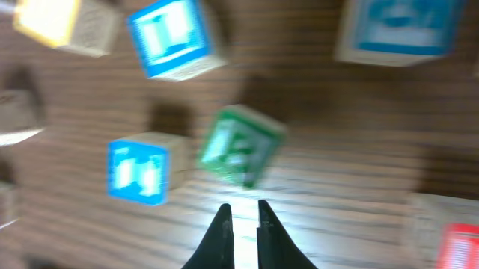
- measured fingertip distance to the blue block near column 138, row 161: 59 millimetres
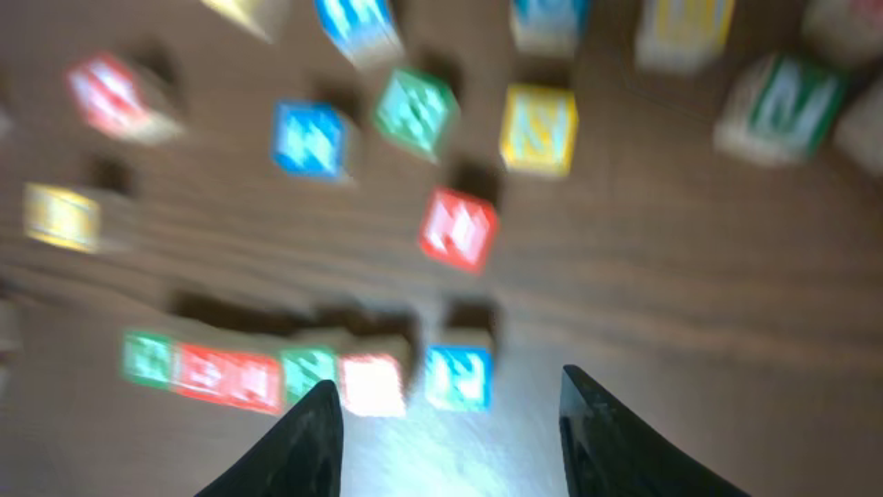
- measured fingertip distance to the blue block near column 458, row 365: 126 millimetres
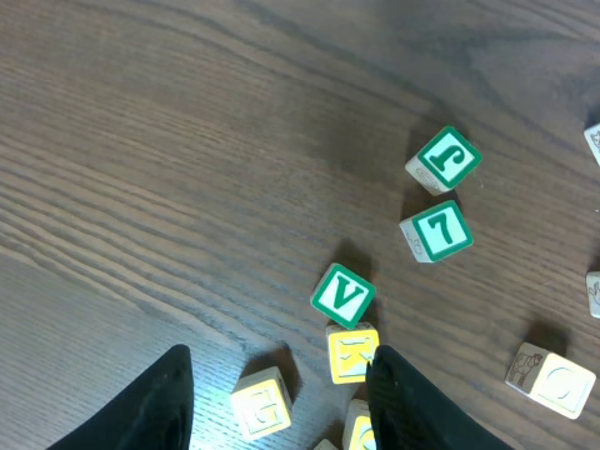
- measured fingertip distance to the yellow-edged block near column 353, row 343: 161 millimetres
